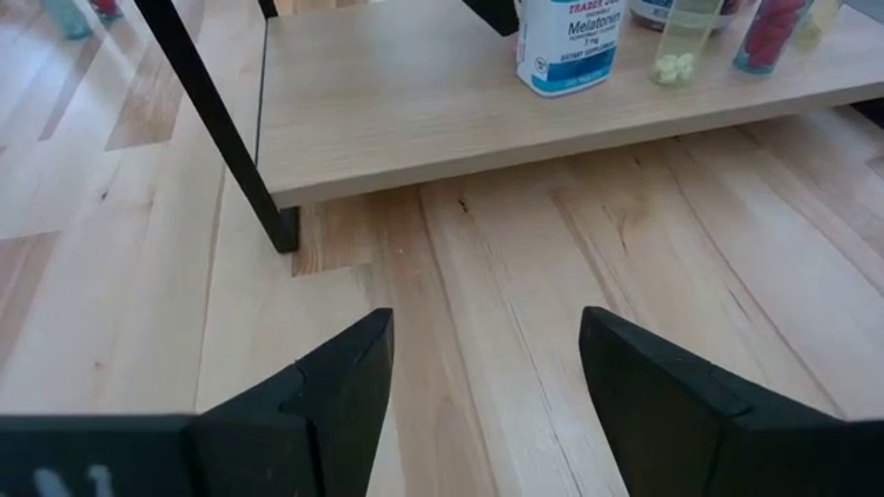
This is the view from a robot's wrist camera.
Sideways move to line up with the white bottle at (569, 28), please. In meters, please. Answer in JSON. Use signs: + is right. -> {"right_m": 0.048}
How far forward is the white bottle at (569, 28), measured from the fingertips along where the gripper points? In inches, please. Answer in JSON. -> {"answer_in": 6.2}
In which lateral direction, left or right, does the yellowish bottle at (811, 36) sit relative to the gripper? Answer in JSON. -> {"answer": "right"}
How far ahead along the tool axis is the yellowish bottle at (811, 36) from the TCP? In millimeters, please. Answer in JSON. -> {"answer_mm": 217}
